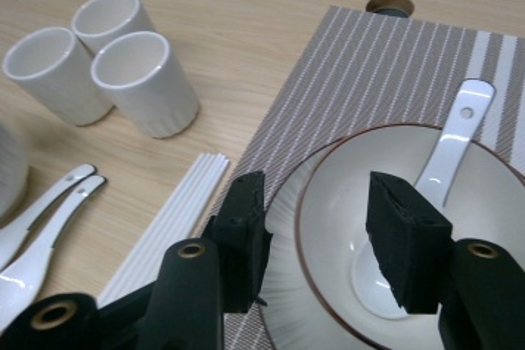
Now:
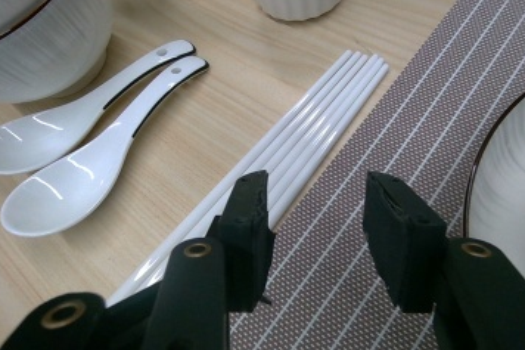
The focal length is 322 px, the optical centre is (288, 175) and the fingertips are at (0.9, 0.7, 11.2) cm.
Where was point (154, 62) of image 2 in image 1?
[64, 187]
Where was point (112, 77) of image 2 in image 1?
[35, 201]
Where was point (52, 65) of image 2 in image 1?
out of view
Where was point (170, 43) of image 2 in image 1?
[76, 169]
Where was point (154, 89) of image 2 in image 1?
[66, 206]
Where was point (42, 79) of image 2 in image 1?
out of view
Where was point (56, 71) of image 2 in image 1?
out of view
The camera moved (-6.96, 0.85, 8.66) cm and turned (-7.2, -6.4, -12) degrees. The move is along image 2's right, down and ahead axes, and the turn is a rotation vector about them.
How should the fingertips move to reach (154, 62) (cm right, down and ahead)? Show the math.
Same point in image 1: (64, 187)
Lens distortion: small
With the camera's turn undone = (64, 187) rotated by (7.2, 6.4, 12) degrees = (118, 107)
Disparity in y = 107 - 62 = 45 px
Pixels from centre = 107 - 175 = -68 px
Depth = (focal length * move down - pixels from centre * move ahead) / disparity = (322 * 0.85 - (-68) * 8.66) / 45 = (273.7 - (-588.88)) / 45 = 862.58 / 45 = 19.2 cm
Right of the camera = (x - centre x) * depth / focal length = (154 - 288) * 19.2 / 322 = -8.0 cm
Down from the camera = (y - centre y) * depth / focal length = (62 - 175) * 19.2 / 322 = -6.7 cm
Offset = (right, down, depth) - fingertips = (-8.0, -6.7, 19.2) - (0.9, 0.7, 11.2) = (-8.9, -7.4, 8.0) cm
Would closing now pinch that exact spot? no
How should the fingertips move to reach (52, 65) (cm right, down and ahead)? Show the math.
Same point in image 1: out of view, so can't triangulate
Estimated depth ~ 16.7 cm
Right of the camera ~ -12.4 cm
Down from the camera ~ -5.7 cm
Offset = (right, down, depth) - fingertips = (-12.4, -5.7, 16.7) - (0.9, 0.7, 11.2) = (-13.3, -6.4, 5.5) cm
Would closing now pinch that exact spot? no
